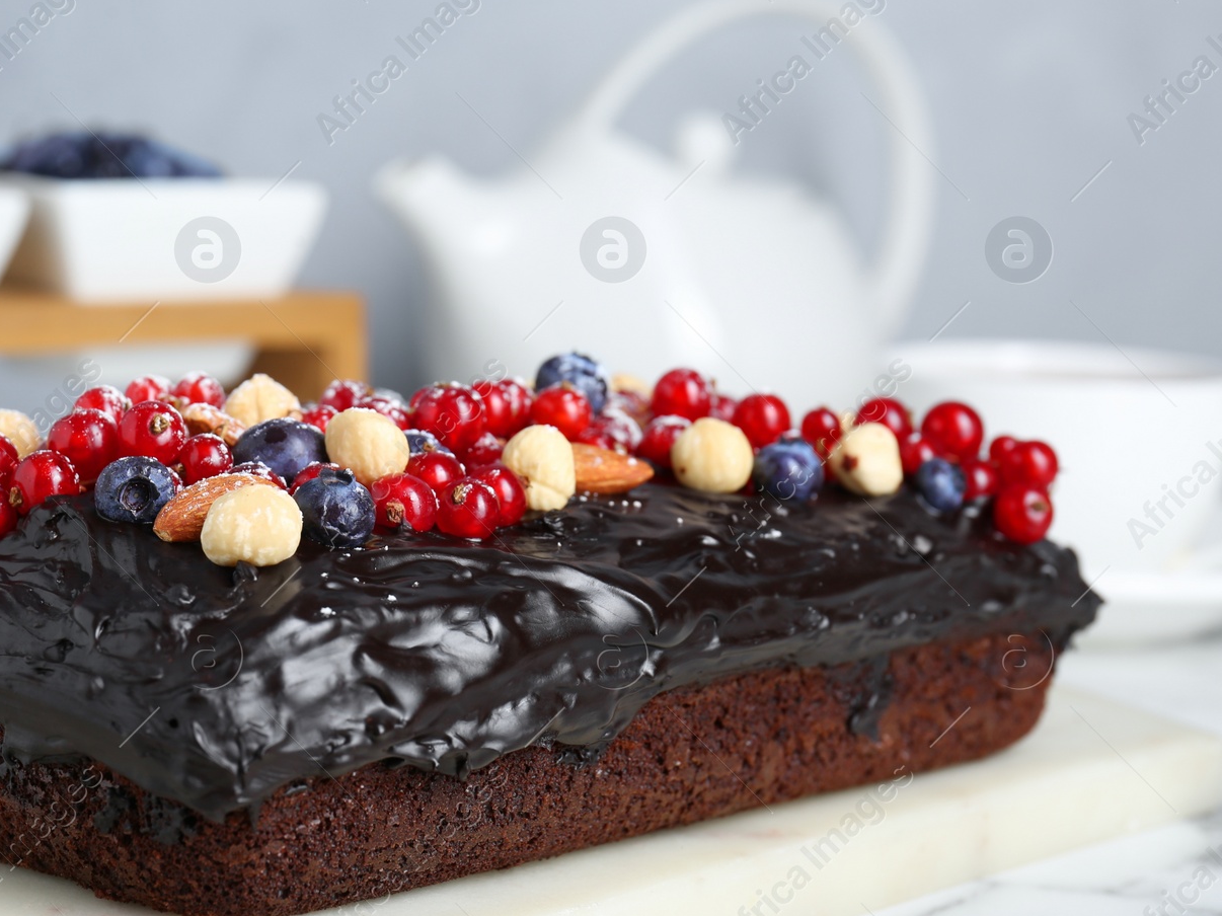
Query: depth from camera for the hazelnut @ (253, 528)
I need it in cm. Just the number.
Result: 42.0
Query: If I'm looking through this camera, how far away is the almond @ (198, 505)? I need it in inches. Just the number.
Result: 16.9
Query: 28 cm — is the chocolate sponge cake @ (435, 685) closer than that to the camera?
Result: No.
